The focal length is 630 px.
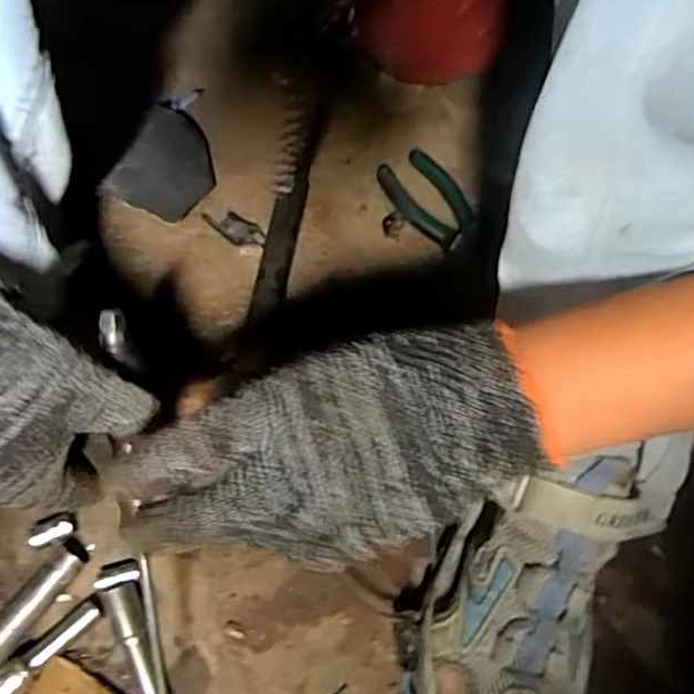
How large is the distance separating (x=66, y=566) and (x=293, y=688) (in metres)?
0.162

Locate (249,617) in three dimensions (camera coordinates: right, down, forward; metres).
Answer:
(-0.063, 0.174, 0.401)

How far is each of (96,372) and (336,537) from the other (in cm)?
13.6

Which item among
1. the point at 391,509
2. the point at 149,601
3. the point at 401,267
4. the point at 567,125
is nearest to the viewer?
the point at 567,125

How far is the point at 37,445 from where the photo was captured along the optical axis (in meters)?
0.278

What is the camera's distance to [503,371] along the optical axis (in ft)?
0.792

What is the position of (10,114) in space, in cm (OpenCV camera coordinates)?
(-16.3, -11.3, 30.0)

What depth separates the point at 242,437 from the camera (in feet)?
0.755

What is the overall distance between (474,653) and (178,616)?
18.4 centimetres

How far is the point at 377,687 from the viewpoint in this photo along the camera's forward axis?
0.386 m

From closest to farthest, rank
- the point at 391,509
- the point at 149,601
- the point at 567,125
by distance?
the point at 567,125, the point at 391,509, the point at 149,601

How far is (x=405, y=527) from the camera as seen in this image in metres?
0.247

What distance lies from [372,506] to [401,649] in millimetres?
191

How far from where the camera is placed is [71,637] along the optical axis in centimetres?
37.9

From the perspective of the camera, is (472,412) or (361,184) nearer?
(472,412)

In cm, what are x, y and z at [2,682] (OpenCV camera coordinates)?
(-20.1, 19.6, 35.4)

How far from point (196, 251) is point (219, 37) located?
0.262 metres

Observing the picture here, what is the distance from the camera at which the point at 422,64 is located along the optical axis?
57.2 centimetres

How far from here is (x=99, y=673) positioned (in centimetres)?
37.6

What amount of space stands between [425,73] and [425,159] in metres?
0.078

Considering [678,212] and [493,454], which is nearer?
[678,212]

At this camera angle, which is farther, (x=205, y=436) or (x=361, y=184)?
(x=361, y=184)

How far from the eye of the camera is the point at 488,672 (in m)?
0.334
